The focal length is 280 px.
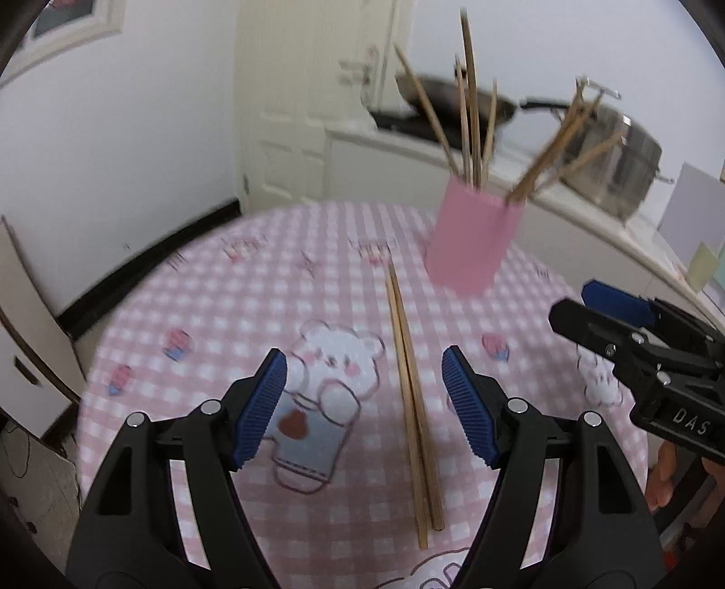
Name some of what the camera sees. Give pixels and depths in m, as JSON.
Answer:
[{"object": "pink checked tablecloth", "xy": [226, 308], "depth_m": 0.226}, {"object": "door", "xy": [289, 113], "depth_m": 1.124}, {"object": "pink cup", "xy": [471, 240], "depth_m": 0.238}]

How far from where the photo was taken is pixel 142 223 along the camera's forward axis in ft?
3.617

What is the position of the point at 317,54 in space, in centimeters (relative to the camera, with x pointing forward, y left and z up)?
(88.3, 19.7, 94.4)

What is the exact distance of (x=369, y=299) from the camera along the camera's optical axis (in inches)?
10.14

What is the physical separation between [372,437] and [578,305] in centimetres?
14.3

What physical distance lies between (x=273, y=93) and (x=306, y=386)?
55.20 inches

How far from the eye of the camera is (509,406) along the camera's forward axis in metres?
0.071

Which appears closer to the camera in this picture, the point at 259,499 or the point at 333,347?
the point at 259,499

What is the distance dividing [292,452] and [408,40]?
1.119 metres

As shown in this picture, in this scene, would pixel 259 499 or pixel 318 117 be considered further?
pixel 318 117

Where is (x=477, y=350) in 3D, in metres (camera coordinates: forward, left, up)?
(0.225, -0.098, -0.061)

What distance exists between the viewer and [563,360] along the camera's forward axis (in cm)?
21.9

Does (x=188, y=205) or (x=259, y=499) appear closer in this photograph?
(x=259, y=499)

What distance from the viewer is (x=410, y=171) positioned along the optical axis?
20.18 inches

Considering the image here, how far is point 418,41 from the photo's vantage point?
69.5 cm

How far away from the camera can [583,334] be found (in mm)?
94

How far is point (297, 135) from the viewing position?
117.2cm

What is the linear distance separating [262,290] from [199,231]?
60.51 inches
